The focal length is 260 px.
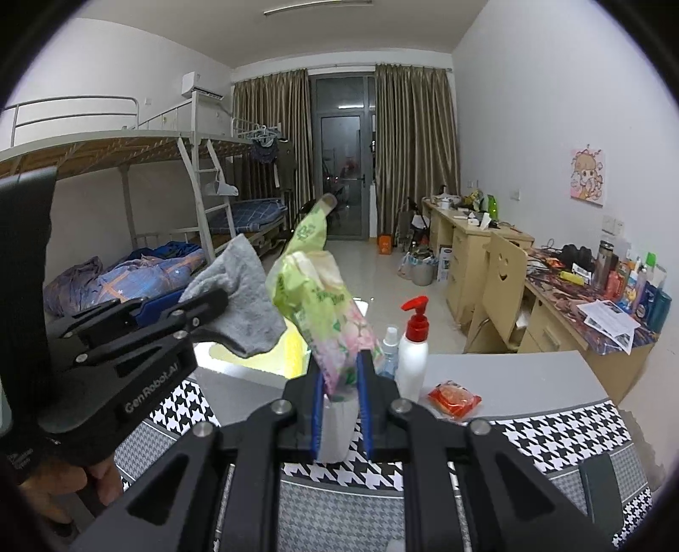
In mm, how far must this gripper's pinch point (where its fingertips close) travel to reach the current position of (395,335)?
240

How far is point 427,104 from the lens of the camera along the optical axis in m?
2.791

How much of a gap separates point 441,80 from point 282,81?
230.6 cm

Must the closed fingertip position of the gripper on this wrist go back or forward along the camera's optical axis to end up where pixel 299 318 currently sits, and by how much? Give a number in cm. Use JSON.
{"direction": "back", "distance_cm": 2.2}

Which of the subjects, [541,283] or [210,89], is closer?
[541,283]

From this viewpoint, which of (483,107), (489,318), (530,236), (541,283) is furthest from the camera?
(483,107)

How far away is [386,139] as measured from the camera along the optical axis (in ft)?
10.222

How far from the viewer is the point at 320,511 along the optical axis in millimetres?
222

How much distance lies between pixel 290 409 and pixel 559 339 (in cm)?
90.0

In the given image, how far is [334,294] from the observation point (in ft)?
0.377

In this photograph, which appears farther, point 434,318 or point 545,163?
point 434,318

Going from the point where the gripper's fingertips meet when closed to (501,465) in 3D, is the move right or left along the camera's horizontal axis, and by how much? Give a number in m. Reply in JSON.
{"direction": "right", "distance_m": 0.042}

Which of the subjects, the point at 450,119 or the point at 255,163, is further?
the point at 255,163

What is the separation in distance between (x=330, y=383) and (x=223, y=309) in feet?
0.318

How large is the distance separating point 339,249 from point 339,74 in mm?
2692

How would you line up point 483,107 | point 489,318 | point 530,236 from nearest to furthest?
point 489,318
point 530,236
point 483,107

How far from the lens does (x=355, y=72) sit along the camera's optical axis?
278.1 centimetres

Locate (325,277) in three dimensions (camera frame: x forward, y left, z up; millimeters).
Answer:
(115, 6, 5)

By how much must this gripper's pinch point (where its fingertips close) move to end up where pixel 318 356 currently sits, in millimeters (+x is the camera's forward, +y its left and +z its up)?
(-25, 10, 9)

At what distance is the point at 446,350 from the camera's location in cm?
162.0

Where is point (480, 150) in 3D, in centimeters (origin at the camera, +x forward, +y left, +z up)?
(230.6, -157.8, 155.2)

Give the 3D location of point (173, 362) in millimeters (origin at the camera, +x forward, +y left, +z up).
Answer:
(91, 71, -31)

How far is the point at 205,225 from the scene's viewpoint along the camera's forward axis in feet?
5.189

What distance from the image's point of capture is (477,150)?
2.401 meters

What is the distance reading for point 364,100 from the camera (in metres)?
3.043

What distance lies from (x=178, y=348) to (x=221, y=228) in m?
3.122
